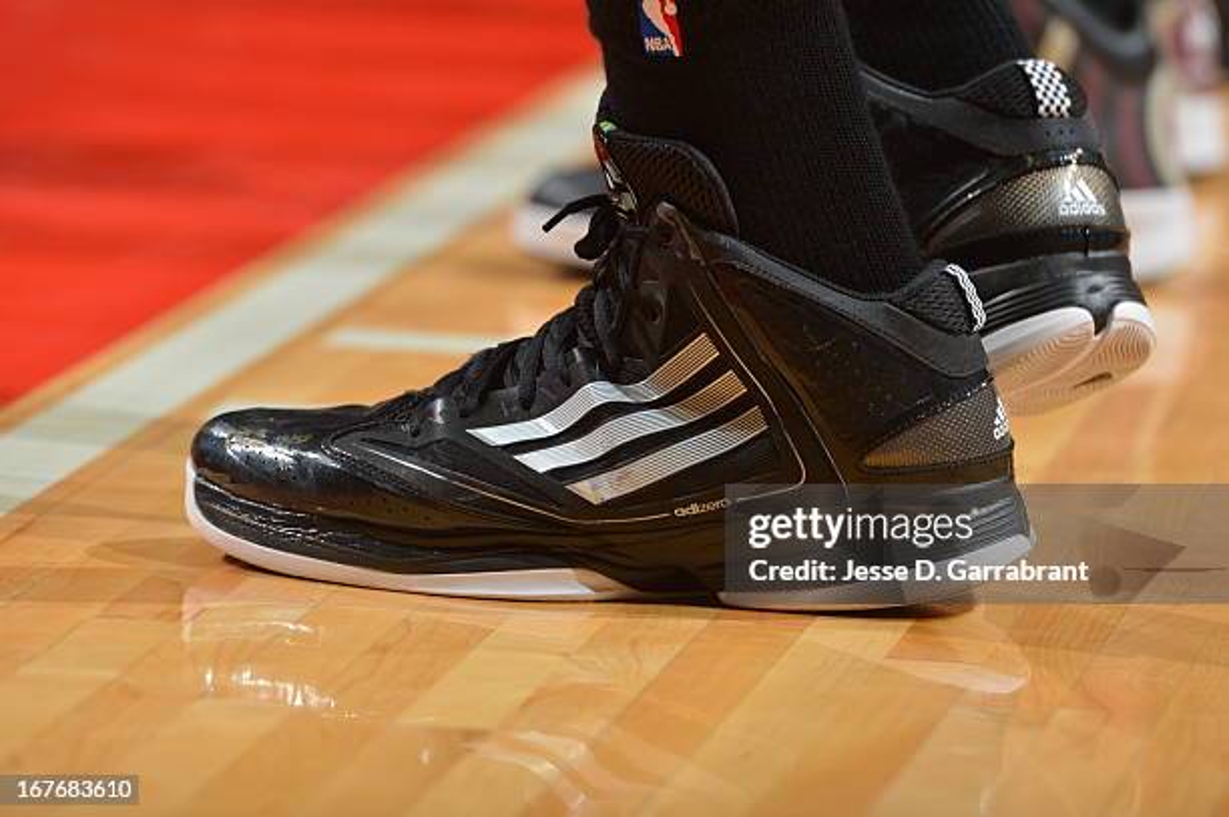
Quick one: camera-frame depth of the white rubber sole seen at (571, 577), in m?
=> 1.41 metres.
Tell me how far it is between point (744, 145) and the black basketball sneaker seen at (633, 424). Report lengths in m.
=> 0.11 metres.
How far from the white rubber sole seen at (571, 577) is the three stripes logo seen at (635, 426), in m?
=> 0.07 metres.
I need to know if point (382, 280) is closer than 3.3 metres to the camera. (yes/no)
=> Yes.
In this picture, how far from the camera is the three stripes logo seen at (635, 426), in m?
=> 1.39 metres.
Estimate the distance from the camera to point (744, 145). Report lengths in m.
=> 1.36 metres.
